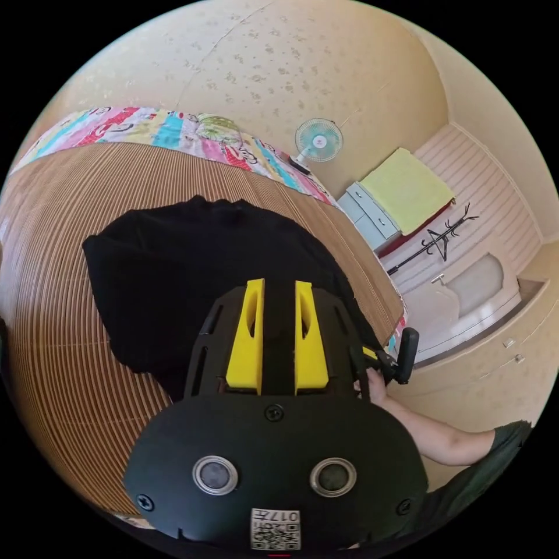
How far back from the lens is the point at (154, 264) in inches?
7.5 inches, roughly.
How far do you reckon the point at (385, 322) is from the point at (167, 395) in inches?
About 30.0 inches, straight-line.
distance from camera to the point at (399, 219) in inches?
Approximately 65.9 inches.
How far is the point at (237, 215) away from the point at (322, 212) in inches?
Close to 25.4 inches.
What distance is the point at (167, 395) from the camera at in inches?
Approximately 5.7 inches.
depth from camera for the point at (274, 151)
Measure in inches.
I'd estimate 44.8 inches.
How far is the point at (274, 151) from the point at (154, 264) in inches?
Straight line: 58.1 inches.
Is the distance from the camera to the point at (322, 212) greater than the distance to the point at (385, 322)?
yes
